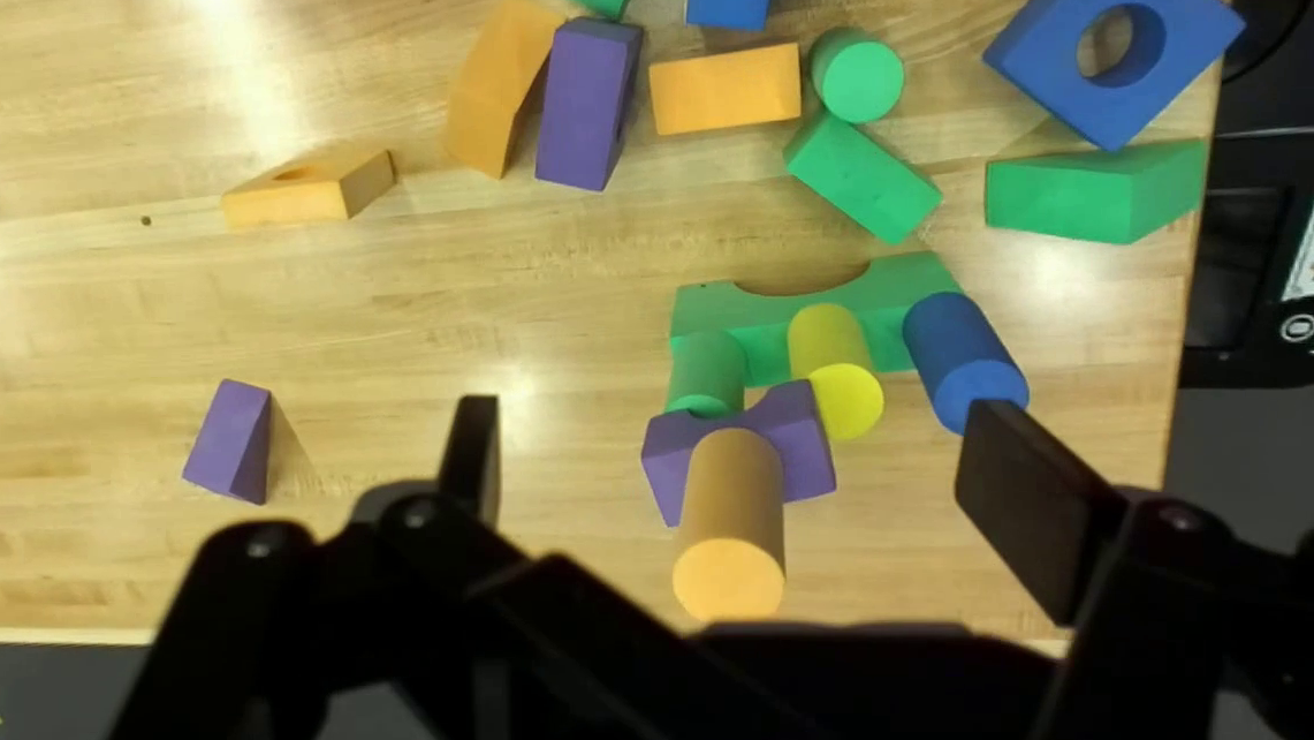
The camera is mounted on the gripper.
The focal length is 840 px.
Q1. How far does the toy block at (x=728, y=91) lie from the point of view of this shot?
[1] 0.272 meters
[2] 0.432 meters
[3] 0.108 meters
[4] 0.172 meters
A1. 2

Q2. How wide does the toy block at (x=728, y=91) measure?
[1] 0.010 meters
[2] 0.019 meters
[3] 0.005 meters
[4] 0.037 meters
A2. 4

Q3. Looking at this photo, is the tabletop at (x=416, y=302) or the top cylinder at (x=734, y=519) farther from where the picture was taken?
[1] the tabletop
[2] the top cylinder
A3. 1

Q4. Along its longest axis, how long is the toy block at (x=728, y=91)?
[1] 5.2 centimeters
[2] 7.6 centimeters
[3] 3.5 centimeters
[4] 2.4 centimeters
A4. 2

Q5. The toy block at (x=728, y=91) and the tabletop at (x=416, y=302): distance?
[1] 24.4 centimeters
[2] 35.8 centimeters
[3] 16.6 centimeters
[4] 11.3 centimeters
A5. 1

